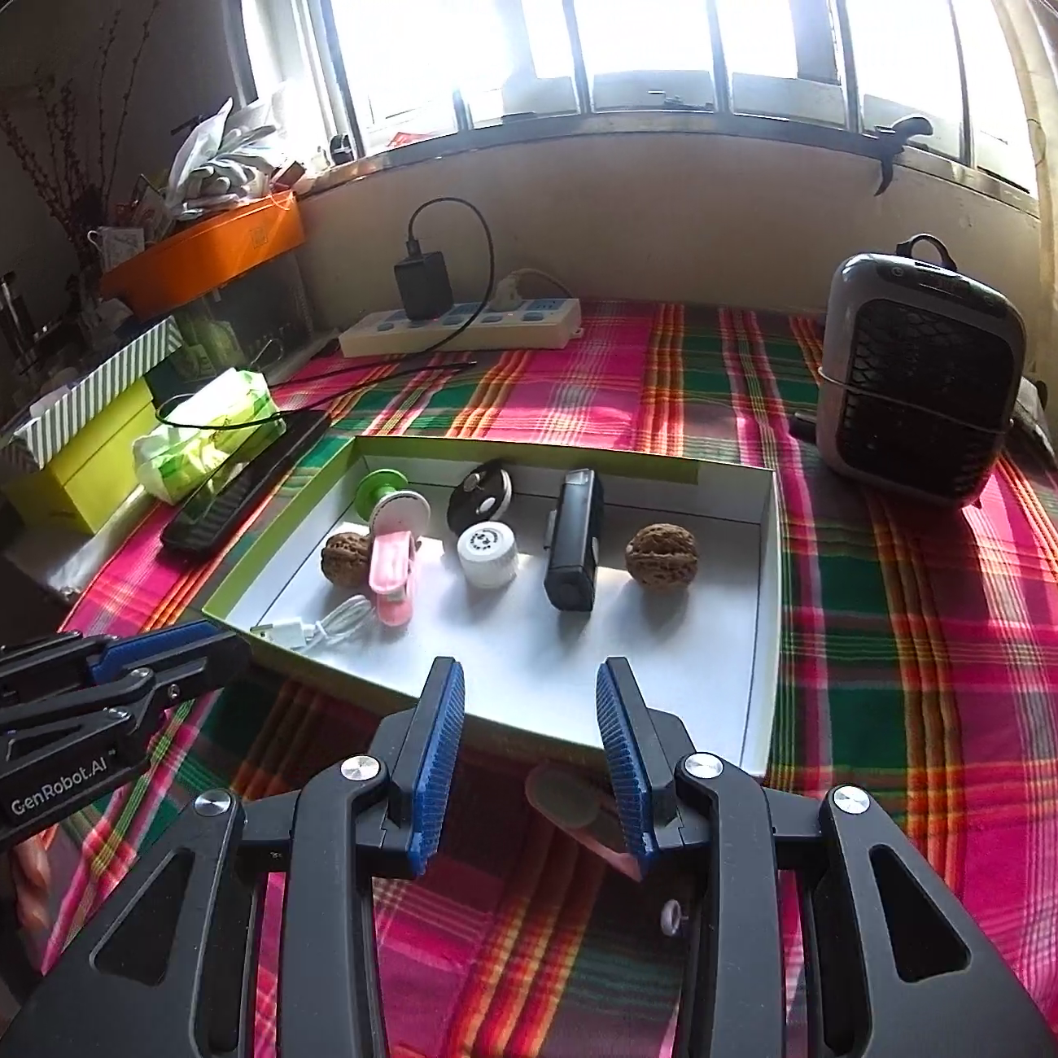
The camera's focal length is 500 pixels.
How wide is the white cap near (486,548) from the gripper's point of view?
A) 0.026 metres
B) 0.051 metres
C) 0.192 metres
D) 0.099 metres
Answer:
A) 0.026 metres
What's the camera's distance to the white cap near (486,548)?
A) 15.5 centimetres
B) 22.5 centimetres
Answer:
B) 22.5 centimetres
